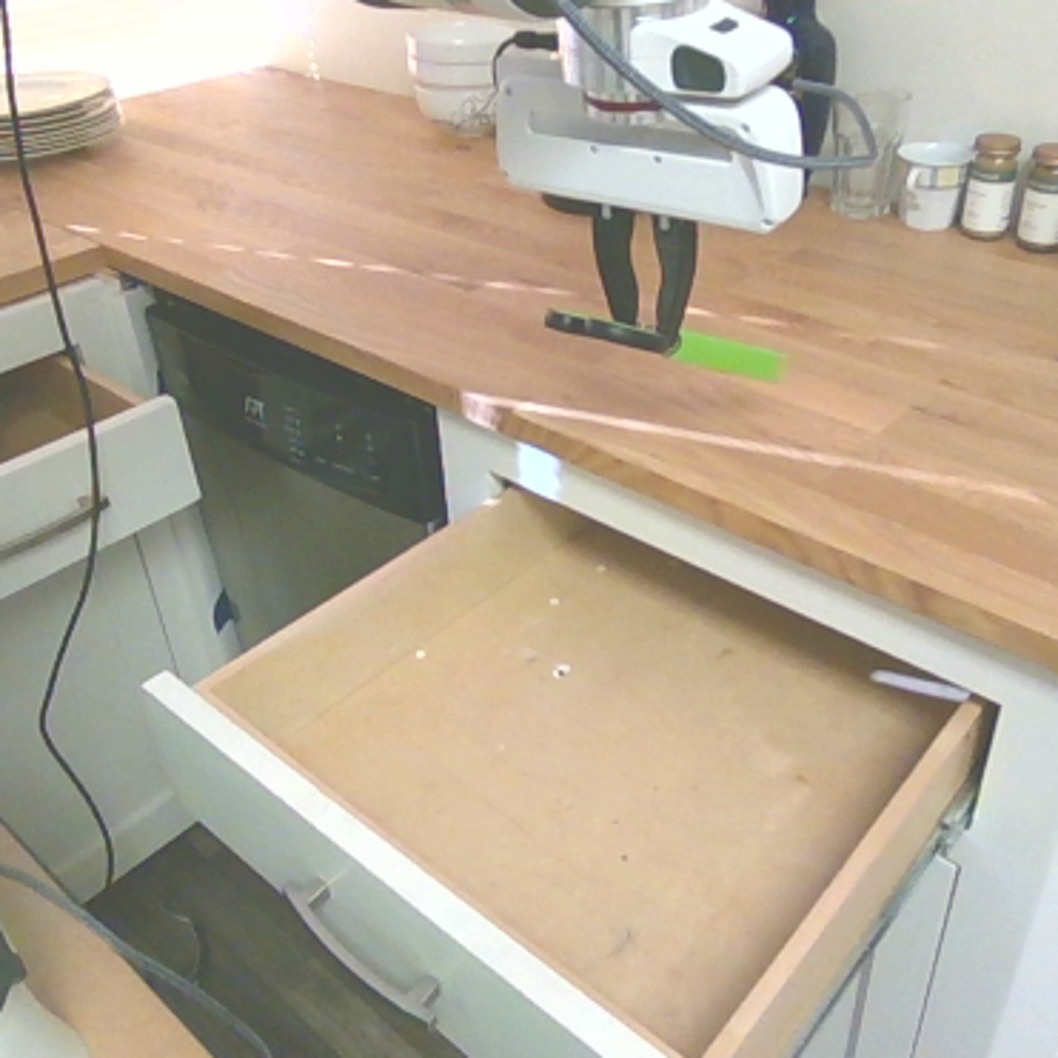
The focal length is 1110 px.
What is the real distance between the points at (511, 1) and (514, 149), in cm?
18.7
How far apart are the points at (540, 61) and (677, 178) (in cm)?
11.7
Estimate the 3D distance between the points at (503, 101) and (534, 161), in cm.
4.1
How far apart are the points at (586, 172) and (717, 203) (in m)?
0.091
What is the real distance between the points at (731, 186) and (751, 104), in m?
0.052
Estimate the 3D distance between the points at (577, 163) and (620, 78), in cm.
8.4
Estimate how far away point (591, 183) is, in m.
0.686
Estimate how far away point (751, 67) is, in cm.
58.2
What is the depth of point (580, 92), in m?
0.656
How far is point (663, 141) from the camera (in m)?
0.645
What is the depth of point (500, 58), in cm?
69.4
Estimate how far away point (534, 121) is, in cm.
68.9
